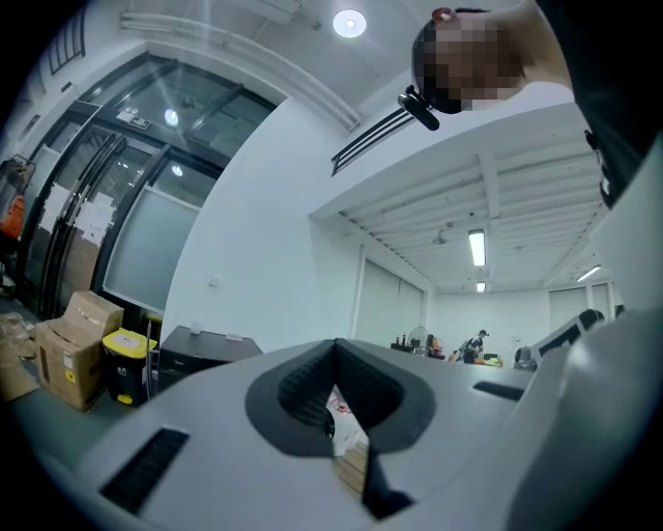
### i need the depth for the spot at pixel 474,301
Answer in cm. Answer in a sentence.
The distance from the camera to the spot at pixel 474,301 is 411.8 cm.

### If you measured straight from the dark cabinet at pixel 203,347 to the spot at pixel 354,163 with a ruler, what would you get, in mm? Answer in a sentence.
The Euclidean distance from the dark cabinet at pixel 203,347 to the spot at pixel 354,163 measures 1918 mm.

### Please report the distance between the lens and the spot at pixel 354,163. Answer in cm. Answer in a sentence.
In camera coordinates, the spot at pixel 354,163 has a depth of 144.2 cm.

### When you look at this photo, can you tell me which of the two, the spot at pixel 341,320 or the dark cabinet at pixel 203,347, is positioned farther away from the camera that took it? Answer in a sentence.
Ranking the spot at pixel 341,320 and the dark cabinet at pixel 203,347 by depth, the farther comes out as the spot at pixel 341,320.

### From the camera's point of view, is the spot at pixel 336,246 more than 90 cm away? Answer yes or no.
yes

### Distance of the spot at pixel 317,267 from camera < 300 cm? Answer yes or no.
yes

